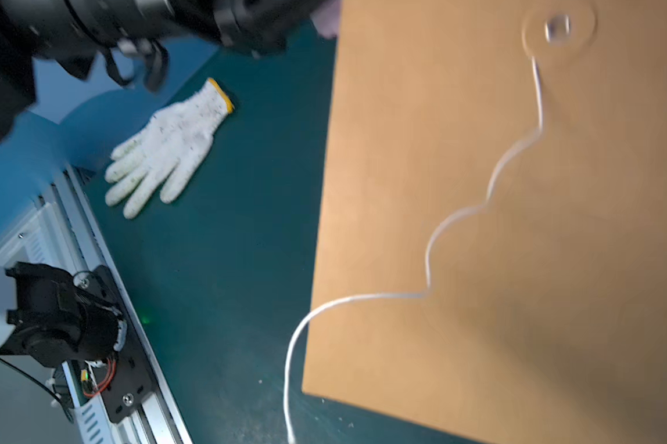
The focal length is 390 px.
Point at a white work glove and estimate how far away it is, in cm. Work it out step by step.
Location: (168, 147)
Opposite edges: (109, 206), (222, 105)
Apparent span = √((222 − 109)² + (206 − 105)²) = 152 px
Real span ≈ 22.6 cm
Depth = focal length × real span / apparent span = 390 × 22.6 / 152 = 58.0 cm
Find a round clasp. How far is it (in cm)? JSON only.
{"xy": [558, 28], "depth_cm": 14.4}
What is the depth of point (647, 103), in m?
0.140
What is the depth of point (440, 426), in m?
0.186
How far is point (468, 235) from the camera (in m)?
0.166
